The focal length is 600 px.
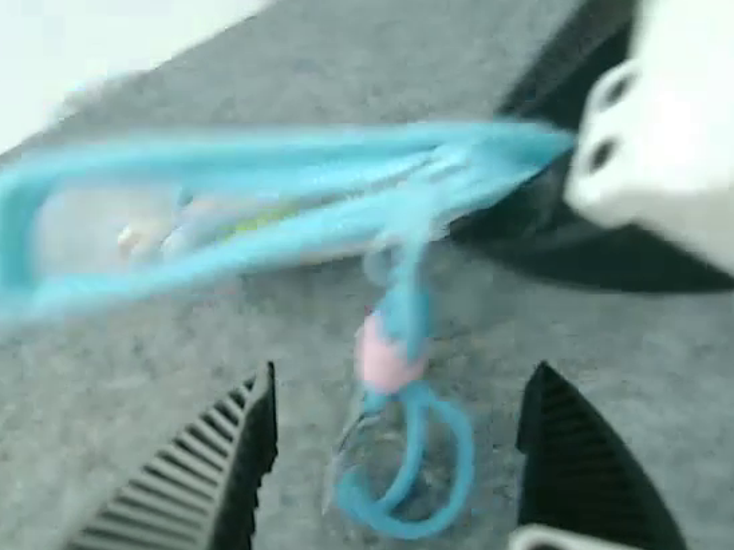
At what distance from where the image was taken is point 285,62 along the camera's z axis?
1.144 feet

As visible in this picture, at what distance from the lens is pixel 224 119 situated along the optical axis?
0.34 metres

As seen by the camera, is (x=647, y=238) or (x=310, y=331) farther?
(x=310, y=331)

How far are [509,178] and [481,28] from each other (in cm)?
22.2

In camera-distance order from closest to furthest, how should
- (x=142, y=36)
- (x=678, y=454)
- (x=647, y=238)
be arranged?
1. (x=647, y=238)
2. (x=678, y=454)
3. (x=142, y=36)

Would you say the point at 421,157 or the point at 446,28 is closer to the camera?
the point at 421,157

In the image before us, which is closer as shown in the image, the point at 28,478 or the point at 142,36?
the point at 28,478

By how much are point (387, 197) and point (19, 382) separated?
231 mm

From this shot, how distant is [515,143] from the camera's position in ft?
0.42

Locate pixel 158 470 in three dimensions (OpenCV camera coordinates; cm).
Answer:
(-3.2, 3.0, 9.0)

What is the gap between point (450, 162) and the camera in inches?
4.96

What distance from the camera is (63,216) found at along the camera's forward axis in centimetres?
31.9

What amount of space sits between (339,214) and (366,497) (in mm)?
115

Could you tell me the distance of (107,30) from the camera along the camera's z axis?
37.5 cm

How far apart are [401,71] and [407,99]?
0.86 inches

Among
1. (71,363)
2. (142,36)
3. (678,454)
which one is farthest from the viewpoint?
(142,36)

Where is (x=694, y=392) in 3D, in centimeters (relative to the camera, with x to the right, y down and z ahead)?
(10.7, 3.9, 20.3)

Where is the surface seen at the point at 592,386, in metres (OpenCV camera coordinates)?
(0.078, 0.038, 0.212)

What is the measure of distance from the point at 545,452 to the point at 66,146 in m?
0.35

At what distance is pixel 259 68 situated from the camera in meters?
0.35

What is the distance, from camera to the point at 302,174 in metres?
0.13

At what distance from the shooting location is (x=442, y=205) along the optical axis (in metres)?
0.12
